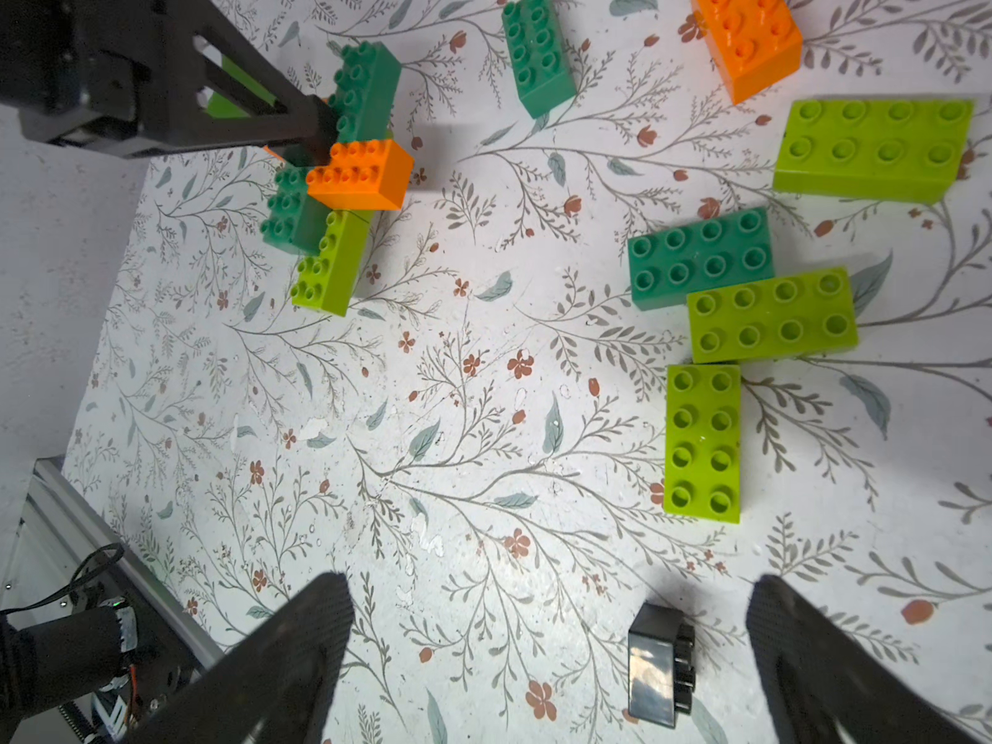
Name the side of the lime green brick seen at column 701, row 494 where the orange brick seen at column 363, row 179 isn't, right or left.
right
If each object's y is its pixel distance from the top edge of the image, which is nearer zero, the lime green brick seen at column 701, row 494 or the orange brick seen at column 363, row 179?
the orange brick
If this photo were flipped horizontally, which side of the orange brick seen at column 363, row 179 would the lime green brick seen at column 701, row 494 appear on, left or right?
left
